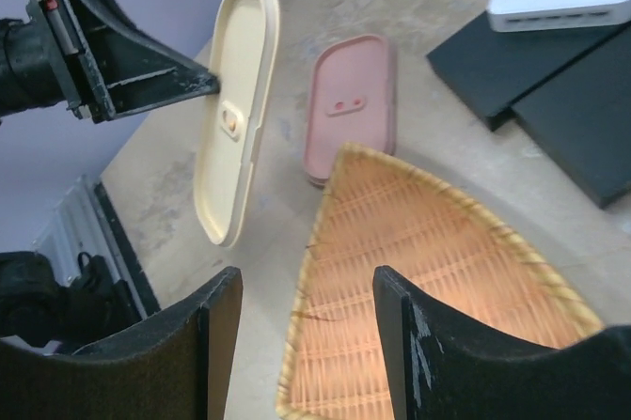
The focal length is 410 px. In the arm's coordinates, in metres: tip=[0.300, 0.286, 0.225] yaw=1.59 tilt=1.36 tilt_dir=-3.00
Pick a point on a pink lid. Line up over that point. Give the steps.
Pink lid: pixel (349, 105)
Going straight down, the gripper lands at: (454, 352)
Offset right in the picture: about -0.063 m
Offset up in the picture: about 0.257 m
Picture right, in the arm's axes = (cos(yaw), sin(yaw)) = (cos(1.59), sin(1.59)) = (-0.019, 1.000)
Picture up, in the arm's axes = (-sin(yaw), cos(yaw)) = (-1.000, -0.019)
Move = offset right * picture right + offset up * picture up = -0.063 * (-0.019, 1.000) + 0.257 * (-1.000, -0.019) = (-0.256, -0.068) m
Target = tip + move = (0.300, 0.286) + (-0.256, -0.068) = (0.044, 0.218) m
Distance to move = sqrt((-0.256)^2 + (-0.068)^2) = 0.265 m
Lined up before the move (within 0.02 m)? 0.265 >= 0.02, so no
